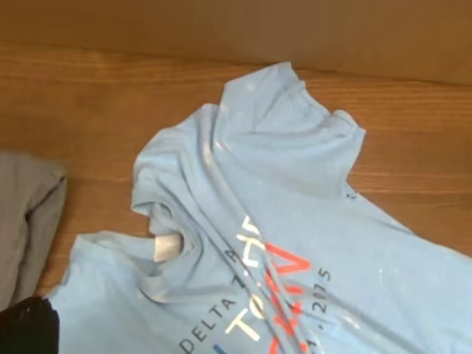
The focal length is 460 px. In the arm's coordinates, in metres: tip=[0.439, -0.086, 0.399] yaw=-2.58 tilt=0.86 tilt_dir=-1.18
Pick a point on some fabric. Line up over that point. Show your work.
Fabric: pixel (311, 314)
Spot straight below the gripper: (200, 344)
Gap right in the image ≈ 0.115 m
Gap up in the image ≈ 0.031 m
Image right, in the arm's axes = (cos(yaw), sin(yaw)) = (cos(-2.58), sin(-2.58)) = (-0.846, -0.533)
Image up, in the arm's axes = (-sin(yaw), cos(yaw)) = (0.533, -0.846)
Move = gap right · image right + gap up · image up = 0.115 · (-0.846, -0.533) + 0.031 · (0.533, -0.846) = (-0.081, -0.088) m
Goal = tip + move = (0.439, -0.086) + (-0.081, -0.088) = (0.358, -0.174) m
Distance to move = √((-0.081)² + (-0.088)²) = 0.120 m
Already lined up (within 0.02 m)? 0.120 ≥ 0.02, so no
